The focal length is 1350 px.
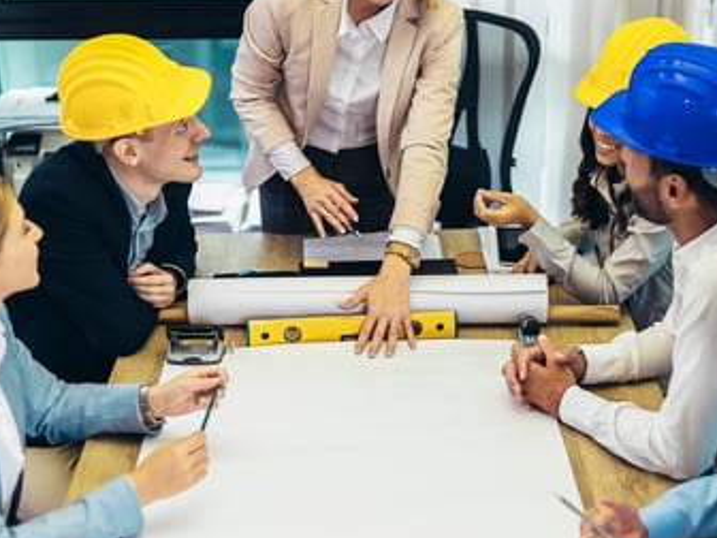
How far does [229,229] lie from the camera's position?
13.1ft

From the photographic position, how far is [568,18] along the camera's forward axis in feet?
13.1

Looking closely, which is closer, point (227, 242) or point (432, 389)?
point (432, 389)

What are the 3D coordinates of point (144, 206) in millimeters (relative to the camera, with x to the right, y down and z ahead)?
(-382, -111, 2441)

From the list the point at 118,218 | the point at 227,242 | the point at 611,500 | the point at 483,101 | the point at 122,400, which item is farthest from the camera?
the point at 483,101

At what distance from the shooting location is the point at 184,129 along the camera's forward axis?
2387 mm

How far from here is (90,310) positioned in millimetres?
2299

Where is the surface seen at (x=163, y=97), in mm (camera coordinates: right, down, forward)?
(-327, -287, 2307)

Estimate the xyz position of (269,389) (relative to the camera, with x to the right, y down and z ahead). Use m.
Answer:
(-0.14, 0.19, 2.12)

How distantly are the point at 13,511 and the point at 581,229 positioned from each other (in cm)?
130

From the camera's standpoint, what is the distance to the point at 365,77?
2.97 meters

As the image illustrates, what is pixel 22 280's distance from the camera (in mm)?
1858

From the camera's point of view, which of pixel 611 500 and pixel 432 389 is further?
pixel 432 389

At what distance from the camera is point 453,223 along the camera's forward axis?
354cm

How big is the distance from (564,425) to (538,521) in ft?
0.96

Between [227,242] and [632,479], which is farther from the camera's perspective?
[227,242]

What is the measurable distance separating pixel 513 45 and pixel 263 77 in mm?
1236

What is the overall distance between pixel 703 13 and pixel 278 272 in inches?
67.9

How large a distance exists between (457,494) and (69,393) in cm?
65

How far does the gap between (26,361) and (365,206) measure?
1.07 m

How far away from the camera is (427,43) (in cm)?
289

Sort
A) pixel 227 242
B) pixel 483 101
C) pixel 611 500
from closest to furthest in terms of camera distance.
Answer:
1. pixel 611 500
2. pixel 227 242
3. pixel 483 101

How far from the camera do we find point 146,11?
4179 mm
